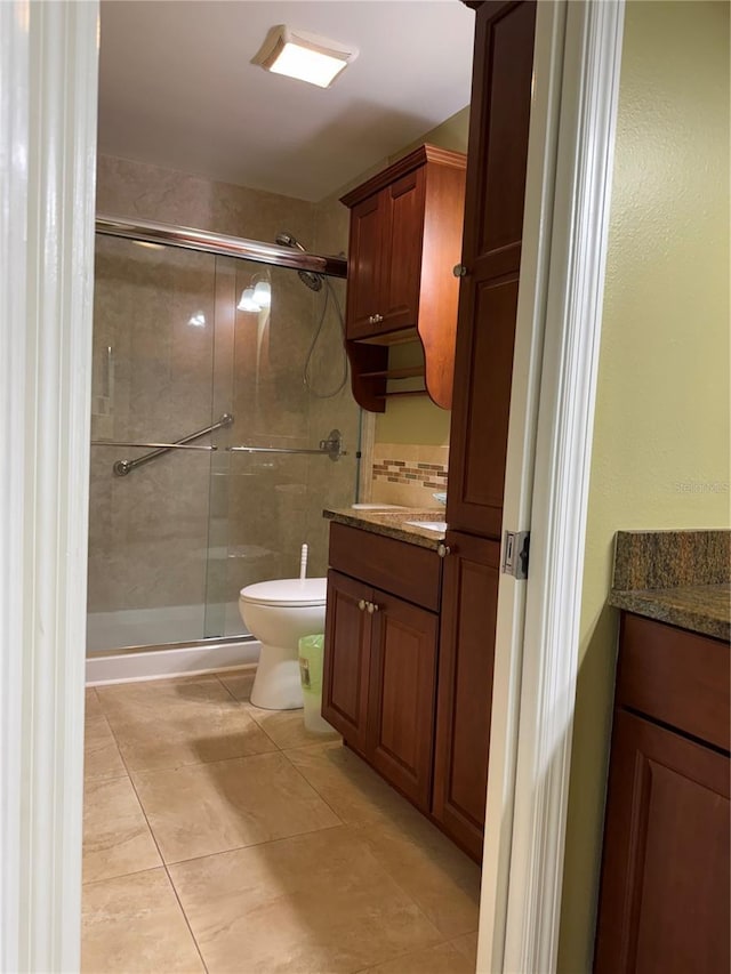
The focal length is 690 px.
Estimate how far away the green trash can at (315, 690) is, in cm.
256.6
